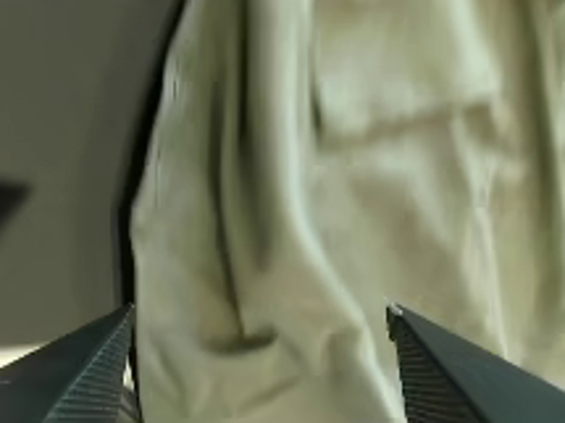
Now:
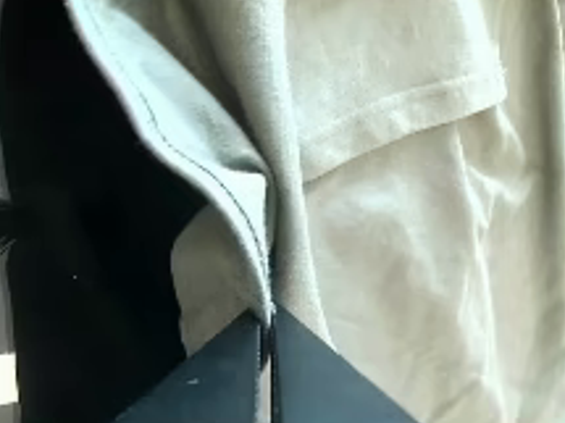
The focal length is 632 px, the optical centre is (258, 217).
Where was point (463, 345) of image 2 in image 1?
[469, 292]
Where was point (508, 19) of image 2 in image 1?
[504, 29]
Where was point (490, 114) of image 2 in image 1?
[489, 104]
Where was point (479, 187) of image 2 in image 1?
[481, 163]
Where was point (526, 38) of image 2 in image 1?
[520, 45]
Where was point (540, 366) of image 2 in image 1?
[541, 325]
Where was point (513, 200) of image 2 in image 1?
[512, 176]
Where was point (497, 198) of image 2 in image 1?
[497, 172]
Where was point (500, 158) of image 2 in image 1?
[499, 141]
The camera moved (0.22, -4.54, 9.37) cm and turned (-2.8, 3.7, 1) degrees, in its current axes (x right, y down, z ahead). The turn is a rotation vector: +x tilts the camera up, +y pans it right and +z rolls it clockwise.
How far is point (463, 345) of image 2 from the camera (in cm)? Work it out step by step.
Same point in image 1: (469, 292)
Lens distortion: small
Corrected for the turn = (469, 292) rotated by (2.8, -3.7, -1) degrees = (425, 256)
Disparity in y = 256 - 345 = -89 px
Pixels from centre = 256 - 217 = 39 px
Depth = (focal length * move down - pixels from centre * move ahead) / disparity = (632 * (-4.54) - 39 * 9.37) / (-89) = (-2869.28 - 365.43) / (-89) = -3234.71 / (-89) = 36.3 cm
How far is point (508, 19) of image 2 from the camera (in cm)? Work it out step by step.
Same point in image 1: (504, 29)
Lens distortion: small
Corrected for the turn = (504, 29) rotated by (2.8, -3.7, -1) degrees = (458, -4)
Disparity in x = 458 - 508 = -50 px
Pixels from centre = 458 - 258 = 200 px
Depth = (focal length * move right - pixels from centre * move ahead) / disparity = (632 * 0.22 - 200 * 9.37) / (-50) = (139.04 - 1874) / (-50) = -1734.96 / (-50) = 34.7 cm
